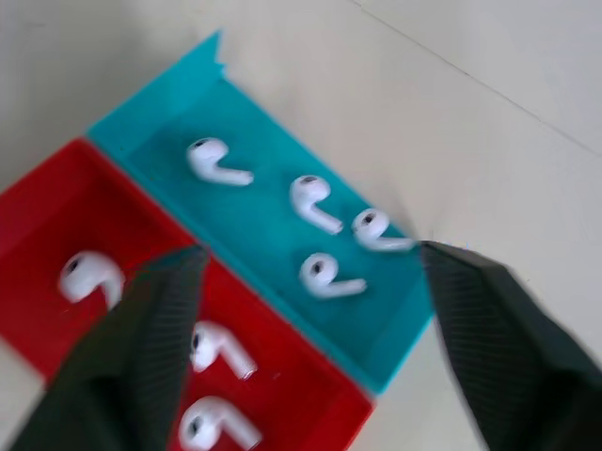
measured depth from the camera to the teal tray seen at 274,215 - 18.1 cm
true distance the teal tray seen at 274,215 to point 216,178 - 3.2 cm
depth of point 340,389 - 15.0 cm
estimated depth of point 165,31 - 19.8 cm
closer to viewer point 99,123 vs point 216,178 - point 99,123
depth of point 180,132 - 18.2 cm
